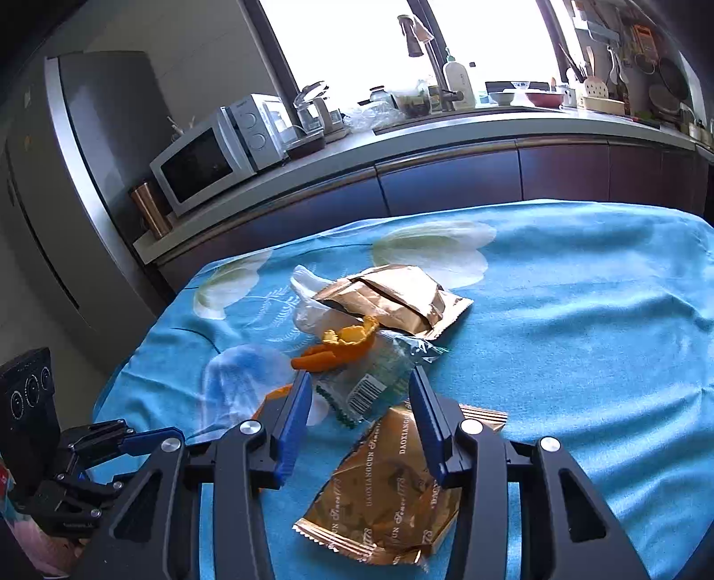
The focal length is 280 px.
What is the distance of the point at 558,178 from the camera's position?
0.501 meters

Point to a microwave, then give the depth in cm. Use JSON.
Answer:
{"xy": [210, 156], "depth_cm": 66.1}

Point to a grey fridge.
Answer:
[58, 188]

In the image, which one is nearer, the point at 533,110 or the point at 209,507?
the point at 209,507

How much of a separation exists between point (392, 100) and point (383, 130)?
26.6 cm

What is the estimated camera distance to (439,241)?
0.893 ft

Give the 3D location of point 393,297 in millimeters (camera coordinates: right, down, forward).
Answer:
(26, -9, 208)

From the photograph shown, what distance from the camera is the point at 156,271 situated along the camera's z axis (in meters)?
0.746

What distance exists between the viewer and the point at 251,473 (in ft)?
0.205

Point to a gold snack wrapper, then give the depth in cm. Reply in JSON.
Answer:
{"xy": [388, 482], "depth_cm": 11.8}

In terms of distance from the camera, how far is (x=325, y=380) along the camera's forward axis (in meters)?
0.190

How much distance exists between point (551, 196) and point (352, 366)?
694mm

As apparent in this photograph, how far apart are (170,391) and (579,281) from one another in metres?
0.428

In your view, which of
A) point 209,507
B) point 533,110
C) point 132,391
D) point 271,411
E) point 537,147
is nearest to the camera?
point 271,411

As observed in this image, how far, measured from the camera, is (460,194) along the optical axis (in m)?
0.564

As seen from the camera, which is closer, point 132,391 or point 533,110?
point 132,391

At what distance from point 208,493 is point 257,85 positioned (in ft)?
4.199

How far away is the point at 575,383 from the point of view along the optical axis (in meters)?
0.128

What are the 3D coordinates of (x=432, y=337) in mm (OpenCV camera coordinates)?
(49, 19, 177)

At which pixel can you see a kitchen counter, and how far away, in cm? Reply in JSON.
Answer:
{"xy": [446, 130], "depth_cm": 47.2}

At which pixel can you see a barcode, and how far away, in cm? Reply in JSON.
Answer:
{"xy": [364, 397], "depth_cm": 15.9}

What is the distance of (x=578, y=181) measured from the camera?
1.617 ft
